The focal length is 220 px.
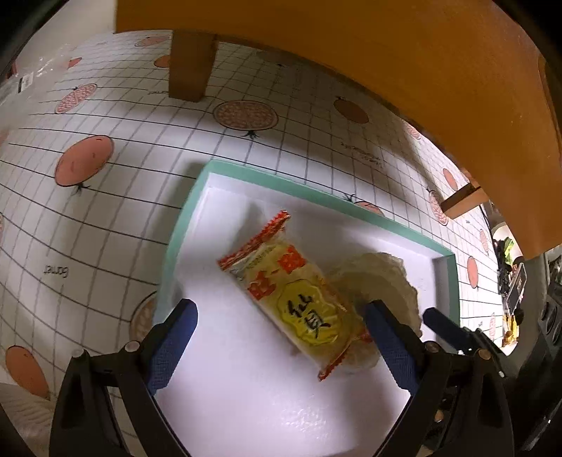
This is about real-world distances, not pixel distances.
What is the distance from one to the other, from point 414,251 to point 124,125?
33.9cm

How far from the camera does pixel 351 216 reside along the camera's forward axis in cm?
17.5

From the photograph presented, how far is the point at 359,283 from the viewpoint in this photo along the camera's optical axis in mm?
134

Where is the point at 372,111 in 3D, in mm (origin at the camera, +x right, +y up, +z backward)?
(167, 235, -317)

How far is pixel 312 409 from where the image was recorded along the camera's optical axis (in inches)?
4.88

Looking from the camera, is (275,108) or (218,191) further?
(275,108)

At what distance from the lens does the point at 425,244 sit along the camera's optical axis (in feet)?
0.653

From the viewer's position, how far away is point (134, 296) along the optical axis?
116 millimetres

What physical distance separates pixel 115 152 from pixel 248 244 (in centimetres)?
15.3

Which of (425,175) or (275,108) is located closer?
(275,108)

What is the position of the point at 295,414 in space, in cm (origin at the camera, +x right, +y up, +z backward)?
(1.1, -12.5, -11.9)

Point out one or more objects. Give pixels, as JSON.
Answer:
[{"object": "orange-brown wooden stand", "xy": [386, 70]}]

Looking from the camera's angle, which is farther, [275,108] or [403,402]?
[275,108]

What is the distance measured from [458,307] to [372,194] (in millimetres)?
176

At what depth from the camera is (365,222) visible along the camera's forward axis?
7.09 inches

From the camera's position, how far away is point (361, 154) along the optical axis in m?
0.246

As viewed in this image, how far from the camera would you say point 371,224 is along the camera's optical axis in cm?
18.2

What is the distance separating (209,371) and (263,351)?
39mm
